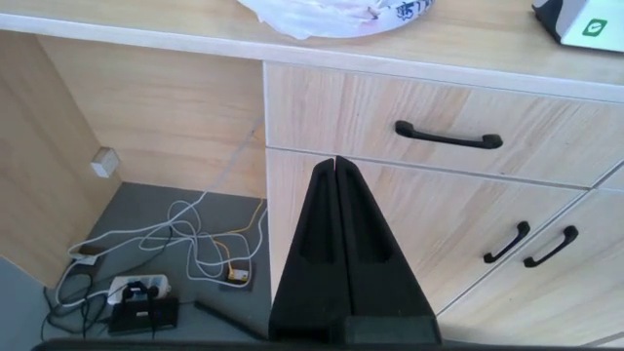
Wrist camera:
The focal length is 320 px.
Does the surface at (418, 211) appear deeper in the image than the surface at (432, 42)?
Yes
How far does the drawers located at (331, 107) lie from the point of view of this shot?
0.359 m
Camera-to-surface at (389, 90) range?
0.336 m
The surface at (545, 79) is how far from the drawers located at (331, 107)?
0.210 m
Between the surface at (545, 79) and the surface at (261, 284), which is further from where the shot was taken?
The surface at (261, 284)
